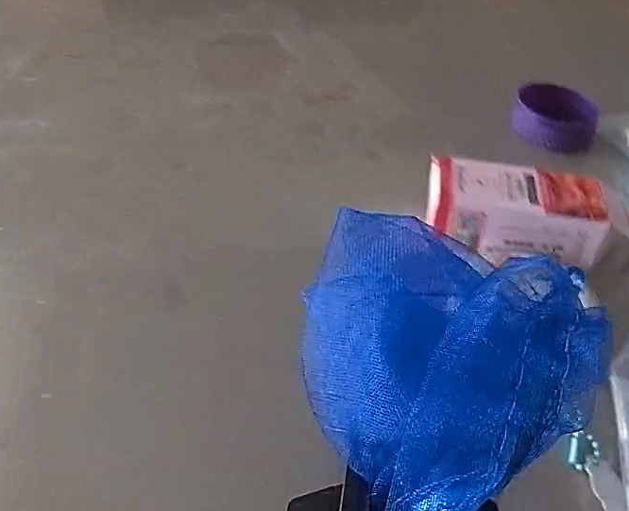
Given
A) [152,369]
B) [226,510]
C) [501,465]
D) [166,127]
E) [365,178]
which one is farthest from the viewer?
[166,127]

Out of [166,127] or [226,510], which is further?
[166,127]

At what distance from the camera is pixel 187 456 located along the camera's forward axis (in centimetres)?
16.6

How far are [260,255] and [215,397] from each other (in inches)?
2.62

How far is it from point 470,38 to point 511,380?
0.36 metres

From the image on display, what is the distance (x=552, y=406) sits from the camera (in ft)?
0.28

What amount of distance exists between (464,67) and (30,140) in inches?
10.62

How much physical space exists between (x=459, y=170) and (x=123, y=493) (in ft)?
0.52

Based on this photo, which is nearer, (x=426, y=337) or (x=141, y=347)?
(x=426, y=337)

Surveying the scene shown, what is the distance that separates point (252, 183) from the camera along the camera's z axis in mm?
265

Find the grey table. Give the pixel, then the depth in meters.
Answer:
[52, 266], 0.226 meters

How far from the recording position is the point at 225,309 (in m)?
0.21

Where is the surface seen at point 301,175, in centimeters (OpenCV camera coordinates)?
(-0.6, -3.7, 26.9)

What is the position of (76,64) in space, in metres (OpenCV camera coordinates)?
(-0.171, -0.137, 0.374)

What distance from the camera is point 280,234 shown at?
239 millimetres

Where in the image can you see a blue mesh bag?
(453, 375)

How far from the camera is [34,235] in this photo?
0.790 feet

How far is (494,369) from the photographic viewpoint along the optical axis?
88 mm

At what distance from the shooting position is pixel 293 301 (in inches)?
8.39
